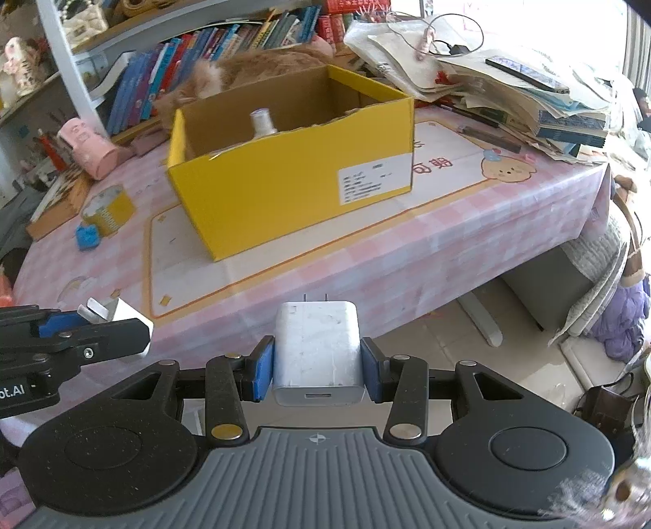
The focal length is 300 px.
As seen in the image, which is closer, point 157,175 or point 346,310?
point 346,310

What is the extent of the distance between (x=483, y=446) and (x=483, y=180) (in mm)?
375

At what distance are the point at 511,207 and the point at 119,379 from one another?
49.6 centimetres

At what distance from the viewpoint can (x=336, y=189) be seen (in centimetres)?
29.5

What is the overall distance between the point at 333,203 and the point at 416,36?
1.884ft

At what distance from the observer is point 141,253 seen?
0.341 m

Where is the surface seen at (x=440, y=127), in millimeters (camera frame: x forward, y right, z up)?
(440, 210, 243)

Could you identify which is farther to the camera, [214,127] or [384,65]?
[384,65]

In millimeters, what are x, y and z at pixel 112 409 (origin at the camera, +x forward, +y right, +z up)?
(55, -48, -33)

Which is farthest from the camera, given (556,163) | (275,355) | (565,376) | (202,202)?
(565,376)

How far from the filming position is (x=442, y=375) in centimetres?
8.7

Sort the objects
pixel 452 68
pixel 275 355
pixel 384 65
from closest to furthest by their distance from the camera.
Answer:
pixel 275 355
pixel 452 68
pixel 384 65

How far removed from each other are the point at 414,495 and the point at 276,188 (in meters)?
0.263

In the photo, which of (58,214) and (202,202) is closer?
(202,202)

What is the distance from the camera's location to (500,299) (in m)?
1.010

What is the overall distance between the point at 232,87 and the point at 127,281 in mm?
408

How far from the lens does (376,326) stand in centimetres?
37.4

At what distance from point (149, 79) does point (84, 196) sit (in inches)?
13.47

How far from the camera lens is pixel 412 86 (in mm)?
506

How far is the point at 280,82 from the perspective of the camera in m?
0.377

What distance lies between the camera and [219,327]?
0.881 ft

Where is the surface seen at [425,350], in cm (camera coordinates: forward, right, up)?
(97.1, 37.5, -26.9)

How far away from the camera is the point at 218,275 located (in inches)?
11.63
